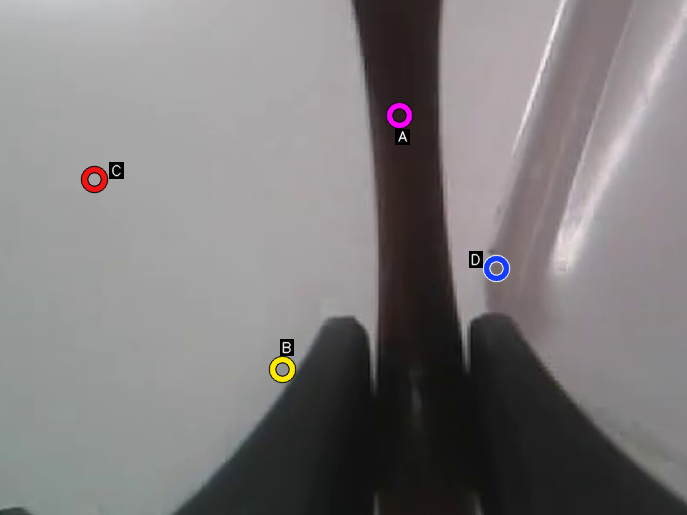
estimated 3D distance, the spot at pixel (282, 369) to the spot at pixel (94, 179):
14.3 cm
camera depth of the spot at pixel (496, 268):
28.5 cm
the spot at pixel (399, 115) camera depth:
9.9 cm
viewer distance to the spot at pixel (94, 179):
41.0 cm
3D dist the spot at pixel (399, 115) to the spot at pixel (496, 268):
19.3 cm
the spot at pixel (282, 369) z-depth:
33.9 cm
